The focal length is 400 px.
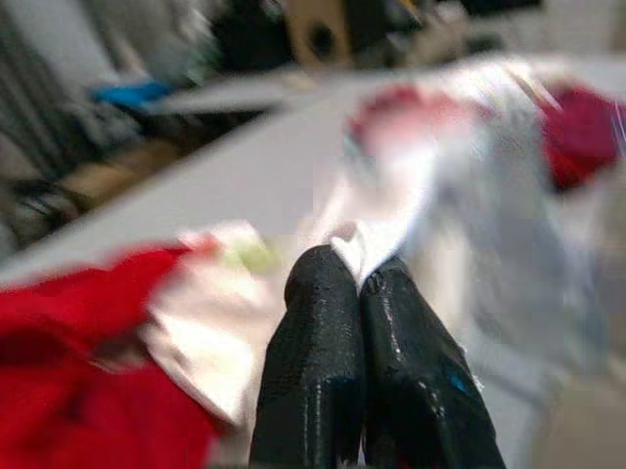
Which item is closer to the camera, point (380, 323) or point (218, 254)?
point (380, 323)

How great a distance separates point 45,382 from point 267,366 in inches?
9.63

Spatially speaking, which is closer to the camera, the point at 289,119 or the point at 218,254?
the point at 218,254

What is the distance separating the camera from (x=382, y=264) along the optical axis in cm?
8.2

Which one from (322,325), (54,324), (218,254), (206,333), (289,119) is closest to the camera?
(322,325)

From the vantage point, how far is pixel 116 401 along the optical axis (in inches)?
10.73

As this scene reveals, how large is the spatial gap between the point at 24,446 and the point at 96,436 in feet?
0.13

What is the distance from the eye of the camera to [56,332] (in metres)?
0.23

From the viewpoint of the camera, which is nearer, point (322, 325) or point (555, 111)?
point (322, 325)

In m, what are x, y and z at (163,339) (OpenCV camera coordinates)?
(-0.119, 0.082, 0.311)

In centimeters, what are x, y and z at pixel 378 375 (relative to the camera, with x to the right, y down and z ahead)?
(0.9, 2.2, 6.1)

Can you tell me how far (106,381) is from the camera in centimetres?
28.6

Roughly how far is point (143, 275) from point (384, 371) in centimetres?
31.8

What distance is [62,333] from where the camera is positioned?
9.15 inches

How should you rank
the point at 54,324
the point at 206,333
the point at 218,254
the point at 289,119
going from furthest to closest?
1. the point at 289,119
2. the point at 218,254
3. the point at 206,333
4. the point at 54,324

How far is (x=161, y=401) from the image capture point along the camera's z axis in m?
0.28

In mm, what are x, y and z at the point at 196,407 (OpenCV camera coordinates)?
(-83, 120, 276)

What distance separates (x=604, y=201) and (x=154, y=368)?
1.498 feet

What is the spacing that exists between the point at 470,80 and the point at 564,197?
0.35 metres

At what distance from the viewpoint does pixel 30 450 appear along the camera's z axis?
0.722 feet

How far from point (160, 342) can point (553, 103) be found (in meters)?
0.49

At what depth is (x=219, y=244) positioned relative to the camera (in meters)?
0.45

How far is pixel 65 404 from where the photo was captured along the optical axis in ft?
0.80
